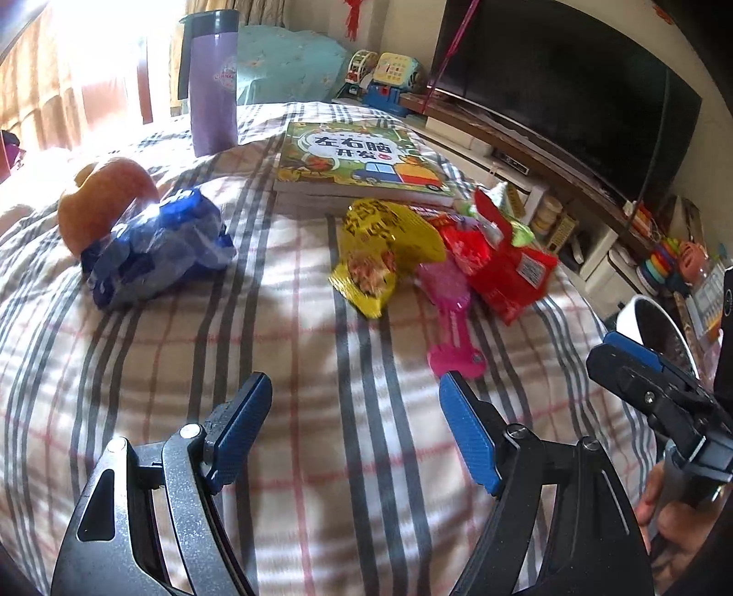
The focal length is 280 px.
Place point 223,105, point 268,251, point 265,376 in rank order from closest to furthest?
point 265,376 < point 268,251 < point 223,105

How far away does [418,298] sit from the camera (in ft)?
0.586

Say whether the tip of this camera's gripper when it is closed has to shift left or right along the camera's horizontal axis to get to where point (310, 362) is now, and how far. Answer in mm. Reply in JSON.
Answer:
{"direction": "left", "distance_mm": 22}

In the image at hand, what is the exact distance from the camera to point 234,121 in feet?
0.915

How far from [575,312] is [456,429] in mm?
193

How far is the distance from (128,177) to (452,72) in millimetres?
1450

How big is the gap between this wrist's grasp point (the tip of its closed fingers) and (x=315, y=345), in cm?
2.9

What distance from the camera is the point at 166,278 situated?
0.134m

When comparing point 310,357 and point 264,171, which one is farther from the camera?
point 264,171

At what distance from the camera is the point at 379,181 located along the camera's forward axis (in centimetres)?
22.3

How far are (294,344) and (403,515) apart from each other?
0.334 ft

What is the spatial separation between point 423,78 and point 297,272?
4.903 ft

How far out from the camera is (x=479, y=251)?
6.43 inches

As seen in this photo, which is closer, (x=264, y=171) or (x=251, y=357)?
(x=251, y=357)

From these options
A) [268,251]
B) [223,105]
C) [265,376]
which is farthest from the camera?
[223,105]

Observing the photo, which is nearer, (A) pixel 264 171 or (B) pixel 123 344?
(B) pixel 123 344

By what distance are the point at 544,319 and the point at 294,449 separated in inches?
7.69

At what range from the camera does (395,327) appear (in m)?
0.163

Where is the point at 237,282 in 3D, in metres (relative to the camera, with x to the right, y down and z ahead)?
(-0.073, -0.012, 0.167)

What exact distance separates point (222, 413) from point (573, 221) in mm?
1241

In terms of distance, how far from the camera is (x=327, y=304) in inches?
6.55

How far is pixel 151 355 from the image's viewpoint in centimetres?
12.6

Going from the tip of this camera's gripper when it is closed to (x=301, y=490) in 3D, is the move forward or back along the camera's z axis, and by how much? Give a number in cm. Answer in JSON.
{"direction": "back", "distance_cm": 2.9}

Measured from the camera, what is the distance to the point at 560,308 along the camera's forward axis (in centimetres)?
19.3

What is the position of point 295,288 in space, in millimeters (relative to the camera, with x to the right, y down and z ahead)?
(-35, -8, 171)

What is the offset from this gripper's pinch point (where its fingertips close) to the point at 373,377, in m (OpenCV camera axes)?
(0.011, 0.004, 0.011)

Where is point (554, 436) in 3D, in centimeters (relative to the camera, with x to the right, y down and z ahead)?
(12.5, 8.3, 12.7)
